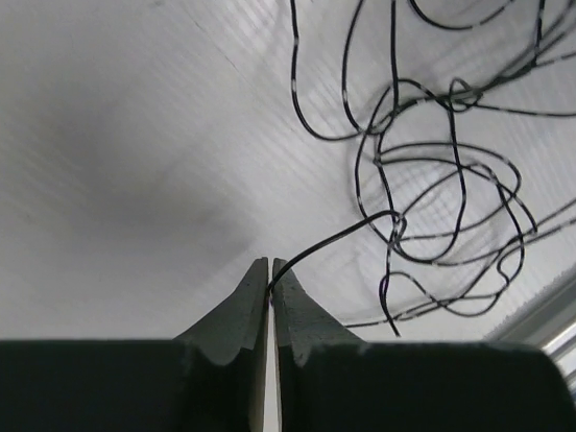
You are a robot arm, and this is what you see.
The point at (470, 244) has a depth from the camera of 19.2 cm.
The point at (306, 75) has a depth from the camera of 14.1 cm.
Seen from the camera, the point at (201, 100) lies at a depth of 13.7 cm.
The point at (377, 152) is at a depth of 16.0 cm.
